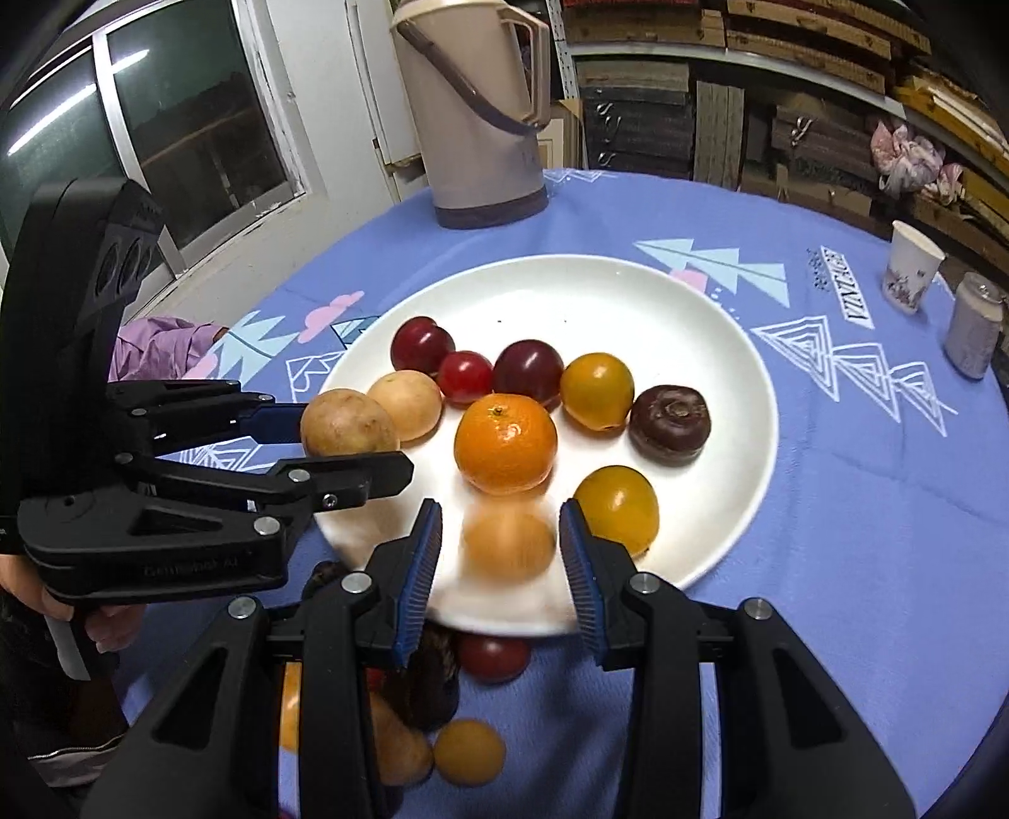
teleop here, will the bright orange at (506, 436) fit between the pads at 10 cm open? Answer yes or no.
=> yes
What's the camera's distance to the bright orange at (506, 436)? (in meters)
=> 0.162 m
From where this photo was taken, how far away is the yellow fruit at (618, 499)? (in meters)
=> 0.135 m
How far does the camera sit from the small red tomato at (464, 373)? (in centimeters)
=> 21.2 cm
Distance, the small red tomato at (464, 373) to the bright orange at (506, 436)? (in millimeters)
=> 63 mm
